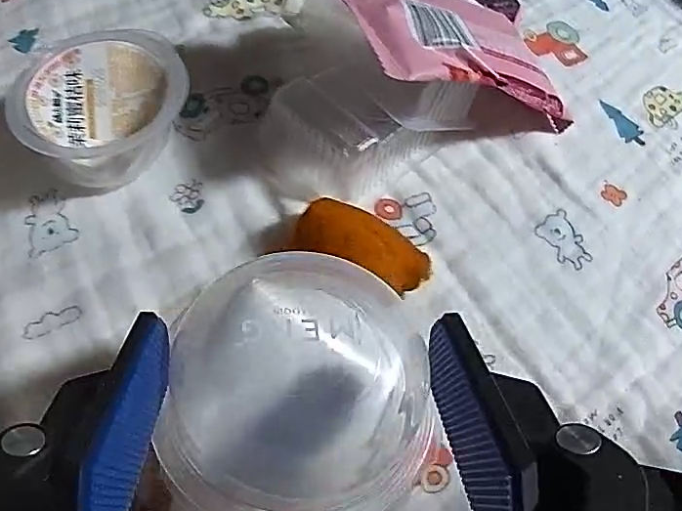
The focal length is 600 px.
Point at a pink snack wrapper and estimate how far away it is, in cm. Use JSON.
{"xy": [444, 44], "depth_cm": 21.0}
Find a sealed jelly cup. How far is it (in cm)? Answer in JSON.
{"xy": [99, 105], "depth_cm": 22.3}
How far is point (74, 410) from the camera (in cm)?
8.3
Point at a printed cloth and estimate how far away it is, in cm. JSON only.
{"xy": [590, 137], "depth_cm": 26.3}
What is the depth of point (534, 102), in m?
0.23
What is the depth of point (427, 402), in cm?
13.2
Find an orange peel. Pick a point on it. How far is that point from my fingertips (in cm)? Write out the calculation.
Where the fingertips would meet: pixel (293, 332), depth ≈ 13.1 cm
Orange peel: pixel (365, 244), depth ≈ 19.4 cm
Forward = object depth - fingertip depth = 19.4 - 13.1 = 6.3 cm
Right of the fingertips ≈ 2.3 cm
Down from the fingertips ≈ -1.2 cm
Total distance = √(forward² + right² + down²) = √(6.3² + 2.3² + (-1.2)²) = 6.8 cm
